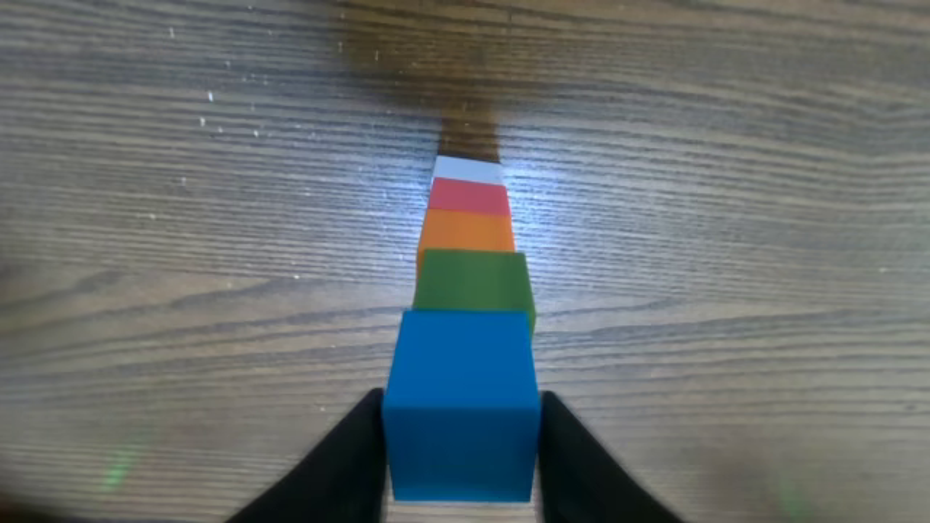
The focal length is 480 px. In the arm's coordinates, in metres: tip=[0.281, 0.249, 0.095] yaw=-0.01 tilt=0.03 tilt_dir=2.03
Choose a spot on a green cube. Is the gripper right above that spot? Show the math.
Green cube: pixel (472, 281)
Spot straight below the gripper: (464, 412)
Offset right in the image ≈ 0.001 m
Offset up in the image ≈ 0.022 m
Image right, in the arm's axes = (cos(yaw), sin(yaw)) = (cos(-0.01), sin(-0.01)) = (1.000, -0.010)
Image up, in the arm's axes = (-sin(yaw), cos(yaw)) = (0.010, 1.000)
Move = offset right × image right + offset up × image up = 0.001 × (1.000, -0.010) + 0.022 × (0.010, 1.000) = (0.001, 0.022) m
Goal = tip + move = (0.281, 0.249) + (0.001, 0.022) = (0.282, 0.271) m
Distance to move = √(0.001² + 0.022²) = 0.022 m
Lined up (within 0.02 m)? 0.022 ≥ 0.02, so no
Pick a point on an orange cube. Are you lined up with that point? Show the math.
Orange cube: pixel (457, 230)
Spot straight below the gripper: (464, 412)
Offset right in the image ≈ -0.003 m
Offset up in the image ≈ 0.022 m
Image right, in the arm's axes = (cos(yaw), sin(yaw)) = (cos(-0.01), sin(-0.01)) = (1.000, -0.010)
Image up, in the arm's axes = (-sin(yaw), cos(yaw)) = (0.010, 1.000)
Move = offset right × image right + offset up × image up = -0.003 × (1.000, -0.010) + 0.022 × (0.010, 1.000) = (-0.003, 0.022) m
Goal = tip + move = (0.281, 0.249) + (-0.003, 0.022) = (0.278, 0.271) m
Distance to move = √((-0.003)² + 0.022²) = 0.022 m
Lined up (within 0.02 m)? 0.022 ≥ 0.02, so no
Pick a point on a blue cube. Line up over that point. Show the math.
Blue cube: pixel (459, 408)
Spot straight below the gripper: (464, 412)
Offset right in the image ≈ 0.000 m
Offset up in the image ≈ 0.017 m
Image right, in the arm's axes = (cos(yaw), sin(yaw)) = (cos(-0.01), sin(-0.01)) = (1.000, -0.010)
Image up, in the arm's axes = (-sin(yaw), cos(yaw)) = (0.010, 1.000)
Move = offset right × image right + offset up × image up = 0.000 × (1.000, -0.010) + 0.017 × (0.010, 1.000) = (0.000, 0.017) m
Goal = tip + move = (0.281, 0.249) + (0.000, 0.017) = (0.281, 0.266) m
Distance to move = √(0.000² + 0.017²) = 0.017 m
Already lined up (within 0.02 m)? 0.017 < 0.02, so yes
